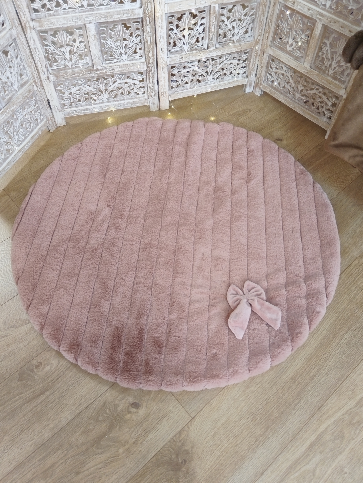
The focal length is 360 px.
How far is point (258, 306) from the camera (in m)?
0.956
